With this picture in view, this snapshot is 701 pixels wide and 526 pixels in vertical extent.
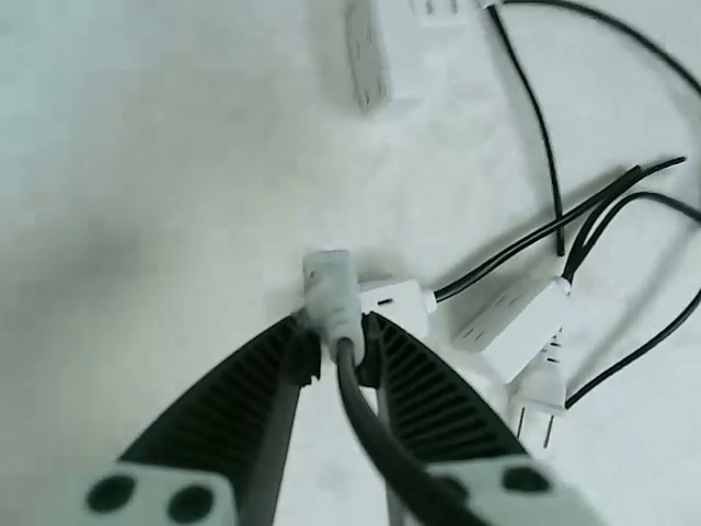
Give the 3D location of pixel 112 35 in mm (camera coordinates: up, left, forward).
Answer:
(93, 98, 210)

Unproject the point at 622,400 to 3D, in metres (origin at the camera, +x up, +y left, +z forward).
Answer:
(-0.071, -0.136, 0.245)

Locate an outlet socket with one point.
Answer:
[514,324]

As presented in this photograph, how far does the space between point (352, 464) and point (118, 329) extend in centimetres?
11.2

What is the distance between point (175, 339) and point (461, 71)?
0.18m

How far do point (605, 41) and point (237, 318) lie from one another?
0.23 metres

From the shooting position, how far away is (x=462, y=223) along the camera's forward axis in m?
0.24

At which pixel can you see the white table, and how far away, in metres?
[133, 164], 0.207 metres

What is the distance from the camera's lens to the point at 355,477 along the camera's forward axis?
214mm

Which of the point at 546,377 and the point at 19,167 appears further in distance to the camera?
the point at 546,377

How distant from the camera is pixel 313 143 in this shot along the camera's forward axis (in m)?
0.23

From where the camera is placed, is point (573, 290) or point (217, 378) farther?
point (573, 290)

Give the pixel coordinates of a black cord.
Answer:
(367, 429)

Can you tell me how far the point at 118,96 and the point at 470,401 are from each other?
0.19 metres

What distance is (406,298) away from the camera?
8.20 inches

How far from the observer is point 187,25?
21.9 centimetres

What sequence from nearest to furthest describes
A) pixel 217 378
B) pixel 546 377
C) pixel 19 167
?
1. pixel 217 378
2. pixel 19 167
3. pixel 546 377

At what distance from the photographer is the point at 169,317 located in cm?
20.4

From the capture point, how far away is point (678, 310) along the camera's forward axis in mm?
257

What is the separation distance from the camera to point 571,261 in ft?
0.78

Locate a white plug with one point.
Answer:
[330,287]
